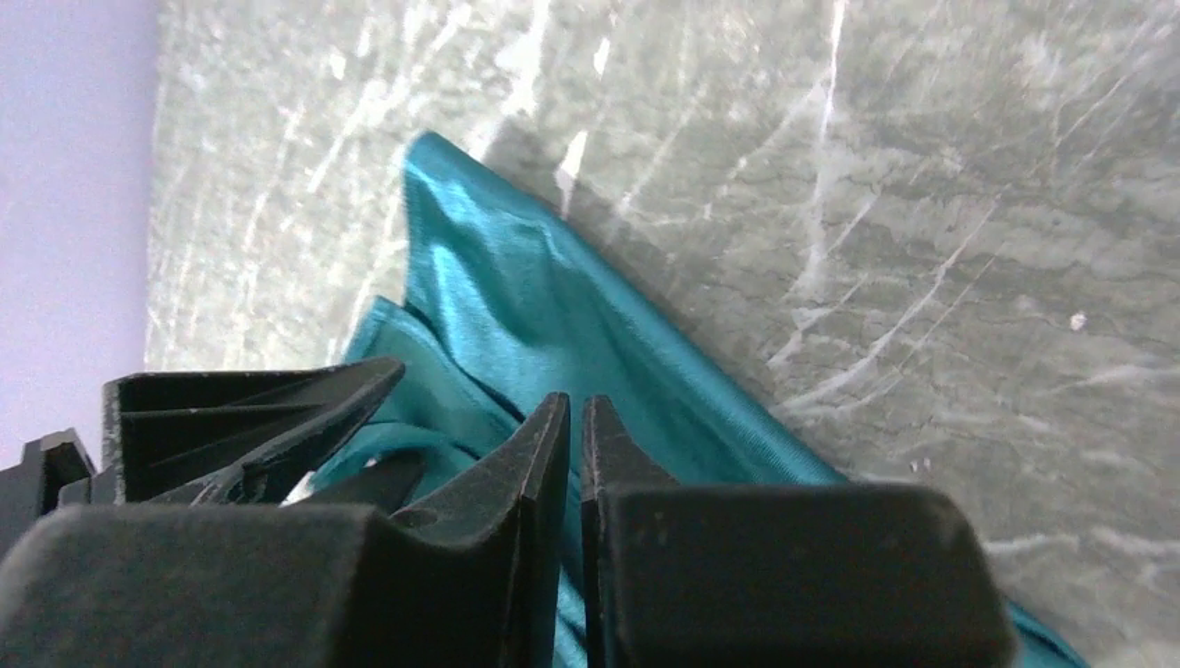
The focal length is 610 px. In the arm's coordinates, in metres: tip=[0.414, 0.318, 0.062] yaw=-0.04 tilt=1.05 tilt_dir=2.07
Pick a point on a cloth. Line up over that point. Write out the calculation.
Cloth: pixel (529, 298)
Where the gripper would land: (673, 391)
Gap right in the image: about -0.059 m
Gap up in the image: about 0.029 m
Image right, in the arm's axes = (cos(yaw), sin(yaw)) = (cos(-0.04), sin(-0.04)) = (0.999, -0.040)
Image up, in the arm's axes = (-sin(yaw), cos(yaw)) = (0.040, 0.999)
Move = gap right * image right + gap up * image up = -0.059 * (0.999, -0.040) + 0.029 * (0.040, 0.999) = (-0.058, 0.031) m
Target = tip + move = (0.414, 0.318) + (-0.058, 0.031) = (0.356, 0.349) m
Length of the move = sqrt((-0.058)^2 + 0.031^2) = 0.066 m
Lined up before moving (within 0.02 m)? 0.066 >= 0.02, so no
